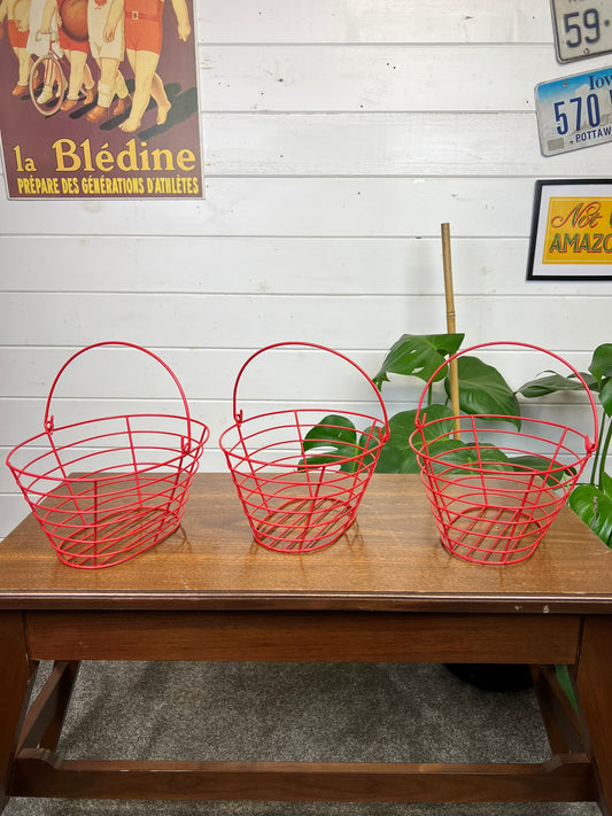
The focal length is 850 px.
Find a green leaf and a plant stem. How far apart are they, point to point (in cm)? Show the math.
Green leaf: at (418, 356), depth ≈ 145.4 cm
Plant stem: at (597, 452), depth ≈ 159.7 cm
Gap across the image ≈ 39.6 cm
Depth gap = 159.7 − 145.4 = 14.3 cm
Straight-line distance = √(gap across the image² + depth gap²) = √(39.6² + 14.3²) = 42.1 cm
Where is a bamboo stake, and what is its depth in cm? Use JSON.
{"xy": [450, 327], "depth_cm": 159.0}
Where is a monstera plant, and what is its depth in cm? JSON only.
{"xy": [435, 408], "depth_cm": 156.7}
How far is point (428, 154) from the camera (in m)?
1.627
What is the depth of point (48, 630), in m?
1.075
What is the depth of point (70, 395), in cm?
178.3
